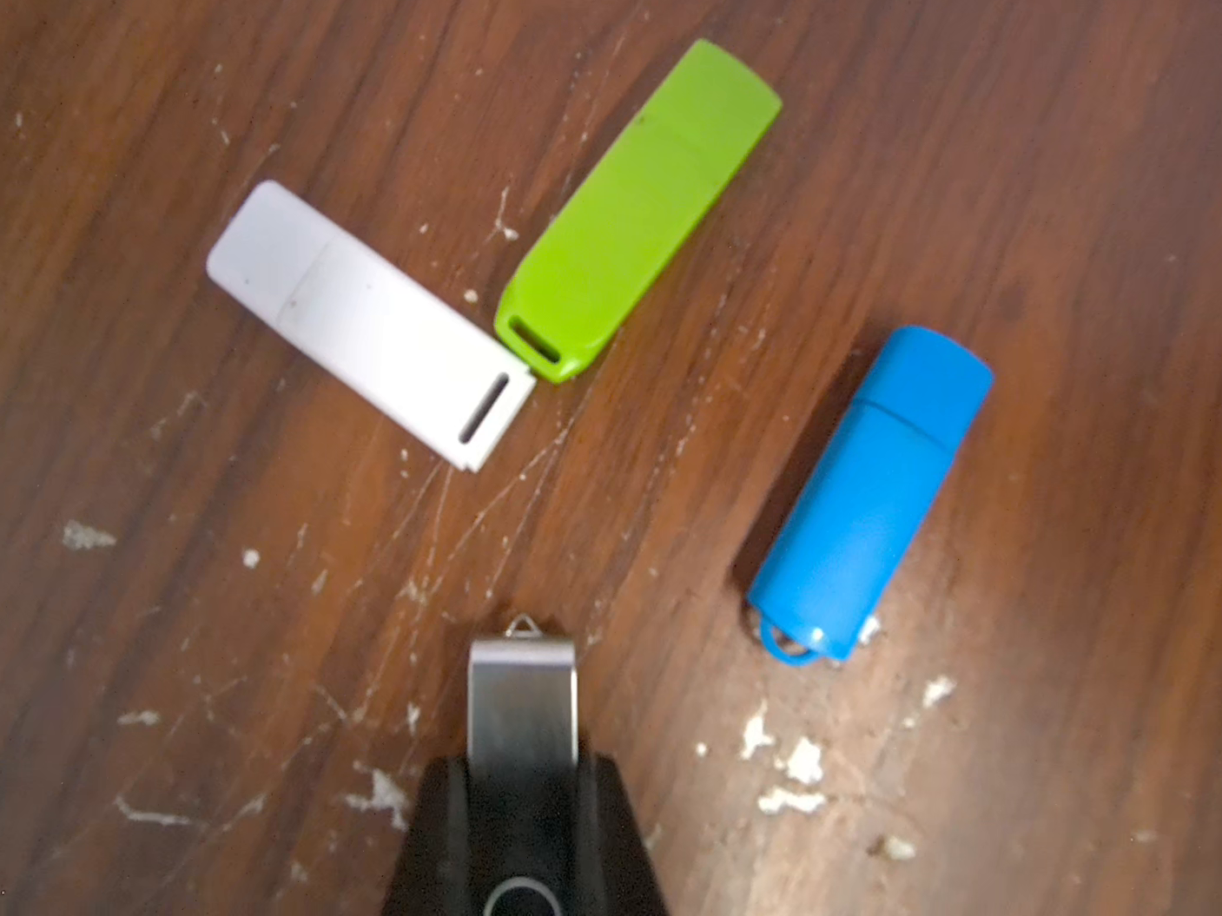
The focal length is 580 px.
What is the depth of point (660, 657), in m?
0.098
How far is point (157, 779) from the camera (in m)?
0.099
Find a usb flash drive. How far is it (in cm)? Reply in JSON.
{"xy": [524, 741], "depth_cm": 8.8}
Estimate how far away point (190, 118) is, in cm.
10.7
